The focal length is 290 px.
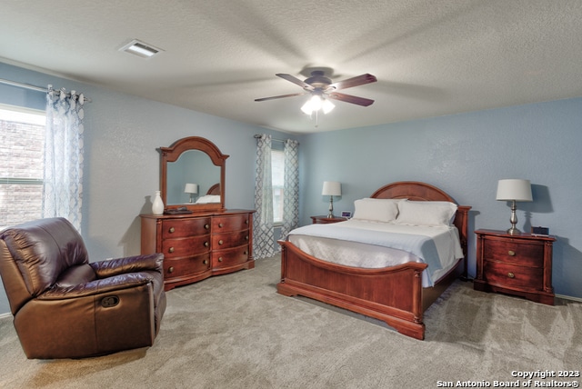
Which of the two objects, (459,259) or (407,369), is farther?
(459,259)

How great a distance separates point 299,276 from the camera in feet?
10.8

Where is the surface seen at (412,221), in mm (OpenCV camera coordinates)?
(1708, 377, 4012)

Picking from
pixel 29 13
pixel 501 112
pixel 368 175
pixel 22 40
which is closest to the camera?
pixel 29 13

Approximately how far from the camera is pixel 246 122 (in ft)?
16.3

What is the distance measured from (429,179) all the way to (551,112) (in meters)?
1.61

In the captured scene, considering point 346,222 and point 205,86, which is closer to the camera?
point 205,86

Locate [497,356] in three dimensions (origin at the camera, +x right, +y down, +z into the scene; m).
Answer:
(1.55, 1.21, 2.13)

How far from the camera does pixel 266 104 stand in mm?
3898

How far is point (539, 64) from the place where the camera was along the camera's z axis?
2533 millimetres

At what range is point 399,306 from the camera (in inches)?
101

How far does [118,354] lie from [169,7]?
2455 mm

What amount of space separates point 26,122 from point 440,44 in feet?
12.9

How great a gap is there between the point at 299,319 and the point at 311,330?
231mm

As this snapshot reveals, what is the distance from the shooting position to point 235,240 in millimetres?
4289

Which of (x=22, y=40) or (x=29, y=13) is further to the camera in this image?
(x=22, y=40)

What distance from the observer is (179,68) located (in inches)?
109

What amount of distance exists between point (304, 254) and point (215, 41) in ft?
7.41

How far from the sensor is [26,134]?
9.47 feet

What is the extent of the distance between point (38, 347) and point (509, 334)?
11.7 feet

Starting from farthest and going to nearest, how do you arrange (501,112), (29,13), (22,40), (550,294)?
(501,112)
(550,294)
(22,40)
(29,13)

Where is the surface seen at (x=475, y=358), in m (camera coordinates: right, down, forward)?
(1.36, 1.21, 2.10)

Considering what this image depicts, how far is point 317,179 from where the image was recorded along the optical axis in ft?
18.9
